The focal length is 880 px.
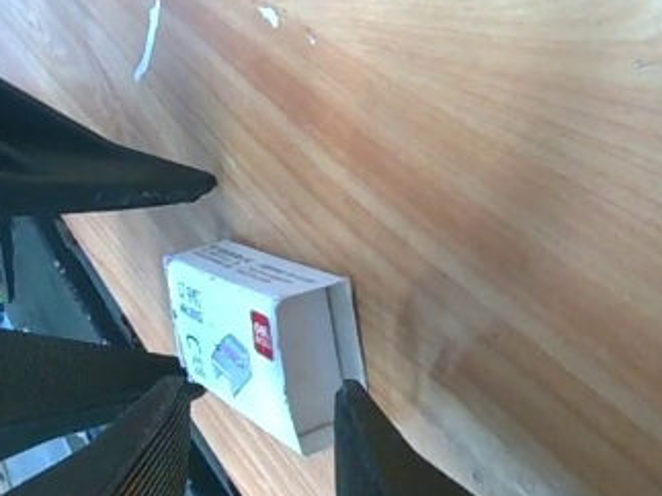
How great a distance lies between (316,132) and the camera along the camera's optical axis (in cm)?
16.1

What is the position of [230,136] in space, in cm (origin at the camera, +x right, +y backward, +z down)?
(-2.2, -19.5, -2.4)

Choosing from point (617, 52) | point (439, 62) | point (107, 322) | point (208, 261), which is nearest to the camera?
point (617, 52)

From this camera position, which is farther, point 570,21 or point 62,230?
point 62,230

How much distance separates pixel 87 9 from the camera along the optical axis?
0.269 meters

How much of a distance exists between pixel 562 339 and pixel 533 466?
0.022m

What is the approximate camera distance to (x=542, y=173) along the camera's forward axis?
113mm

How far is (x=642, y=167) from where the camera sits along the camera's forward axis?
0.099 m

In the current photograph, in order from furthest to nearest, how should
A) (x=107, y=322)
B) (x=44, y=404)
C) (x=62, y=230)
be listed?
1. (x=62, y=230)
2. (x=107, y=322)
3. (x=44, y=404)

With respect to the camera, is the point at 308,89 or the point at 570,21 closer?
the point at 570,21

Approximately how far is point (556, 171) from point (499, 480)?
5.2cm

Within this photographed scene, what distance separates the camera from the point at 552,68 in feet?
0.352

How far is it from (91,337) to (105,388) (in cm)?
15.5

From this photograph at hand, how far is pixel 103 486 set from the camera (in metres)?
0.092

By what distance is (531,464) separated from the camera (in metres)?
0.127

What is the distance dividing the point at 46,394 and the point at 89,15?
0.119 m

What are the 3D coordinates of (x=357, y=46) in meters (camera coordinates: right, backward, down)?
(0.004, -0.143, -0.032)

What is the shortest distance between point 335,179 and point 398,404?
42 millimetres

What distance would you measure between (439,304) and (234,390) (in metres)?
0.057

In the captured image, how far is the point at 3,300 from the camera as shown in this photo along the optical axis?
51.3cm

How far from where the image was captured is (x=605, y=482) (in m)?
0.115

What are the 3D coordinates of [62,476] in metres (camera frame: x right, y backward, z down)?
(-0.030, -0.098, 0.026)

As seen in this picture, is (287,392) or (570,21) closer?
(570,21)
